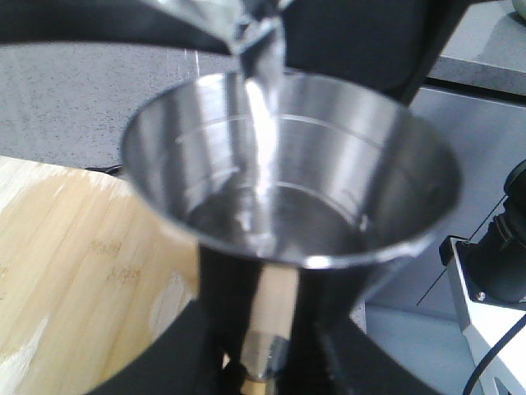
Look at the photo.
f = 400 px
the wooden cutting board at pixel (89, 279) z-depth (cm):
26.8
